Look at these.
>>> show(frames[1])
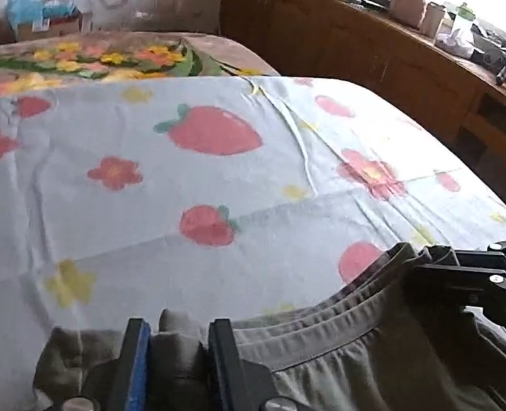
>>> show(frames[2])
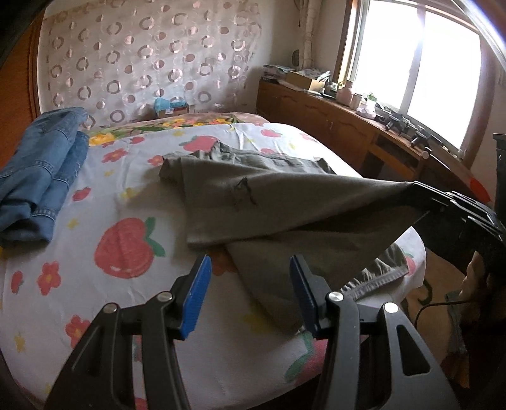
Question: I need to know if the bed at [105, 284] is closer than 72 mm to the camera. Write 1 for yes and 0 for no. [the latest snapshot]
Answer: 0

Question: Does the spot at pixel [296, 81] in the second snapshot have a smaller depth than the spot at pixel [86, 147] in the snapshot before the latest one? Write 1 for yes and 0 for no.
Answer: 0

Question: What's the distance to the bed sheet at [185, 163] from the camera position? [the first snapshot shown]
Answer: 265 mm.

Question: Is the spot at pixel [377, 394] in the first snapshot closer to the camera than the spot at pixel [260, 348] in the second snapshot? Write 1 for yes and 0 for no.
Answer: 0

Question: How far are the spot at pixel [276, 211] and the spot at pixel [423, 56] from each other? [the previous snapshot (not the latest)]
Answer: 1307 mm.

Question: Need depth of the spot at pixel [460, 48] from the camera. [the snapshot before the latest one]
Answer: 1263 mm.

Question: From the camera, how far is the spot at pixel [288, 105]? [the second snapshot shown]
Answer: 1656 mm.

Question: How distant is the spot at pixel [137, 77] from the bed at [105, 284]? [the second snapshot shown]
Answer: 1991 mm.

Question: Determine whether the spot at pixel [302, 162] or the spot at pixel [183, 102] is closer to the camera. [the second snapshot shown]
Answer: The spot at pixel [302, 162].

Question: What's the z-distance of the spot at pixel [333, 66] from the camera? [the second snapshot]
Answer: 1433 mm.

